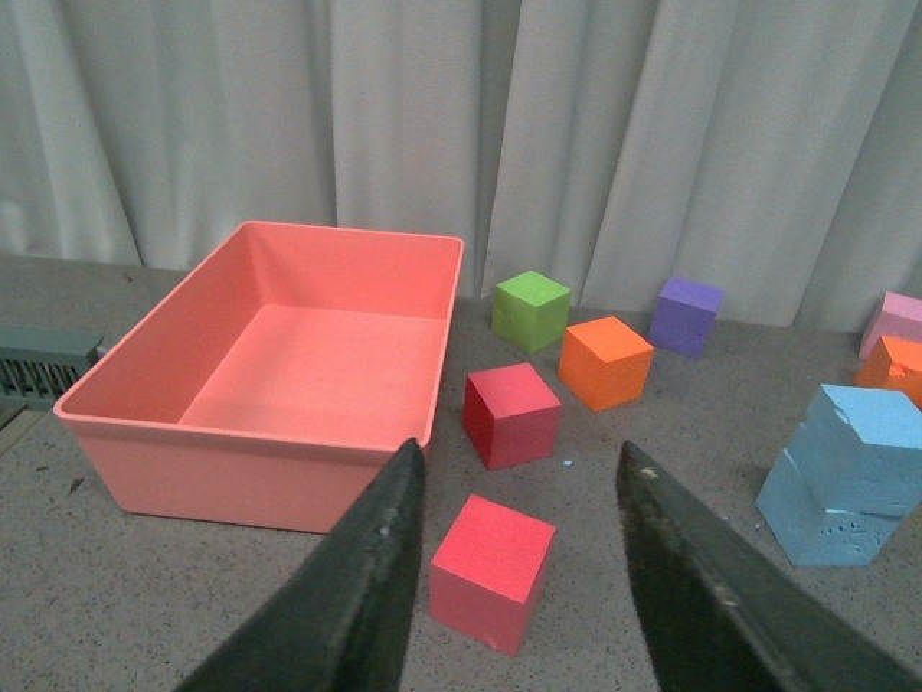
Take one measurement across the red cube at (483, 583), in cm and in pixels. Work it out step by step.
Physical size: about 8.1 cm
Endpoints: (463, 633), (513, 510)
Size in pixels = sqrt((513 - 463)^2 + (633 - 510)^2) = 133 px
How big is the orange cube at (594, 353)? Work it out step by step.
Physical size: about 9.7 cm
Endpoints: (568, 330), (640, 394)
Size in pixels = sqrt((640 - 568)^2 + (394 - 330)^2) = 96 px
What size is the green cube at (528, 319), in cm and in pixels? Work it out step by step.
Physical size: about 9.2 cm
Endpoints: (524, 350), (536, 273)
Size in pixels = sqrt((536 - 524)^2 + (350 - 273)^2) = 78 px
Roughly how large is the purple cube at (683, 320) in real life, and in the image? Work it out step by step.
Physical size: about 8.4 cm
Endpoints: (674, 351), (695, 282)
Size in pixels = sqrt((695 - 674)^2 + (351 - 282)^2) = 72 px
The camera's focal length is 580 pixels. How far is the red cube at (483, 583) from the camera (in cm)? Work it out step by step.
Depth = focal length * physical size / size in pixels = 580 * 8.1 / 133 = 35.3 cm
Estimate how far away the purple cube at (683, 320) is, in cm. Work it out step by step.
Depth = focal length * physical size / size in pixels = 580 * 8.4 / 72 = 67.7 cm
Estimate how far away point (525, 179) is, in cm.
64.9
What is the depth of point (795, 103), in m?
0.582
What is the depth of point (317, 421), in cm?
52.3
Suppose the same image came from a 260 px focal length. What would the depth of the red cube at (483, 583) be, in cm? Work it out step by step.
Depth = focal length * physical size / size in pixels = 260 * 8.1 / 133 = 15.8 cm
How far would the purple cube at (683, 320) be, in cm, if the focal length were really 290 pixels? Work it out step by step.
Depth = focal length * physical size / size in pixels = 290 * 8.4 / 72 = 33.8 cm
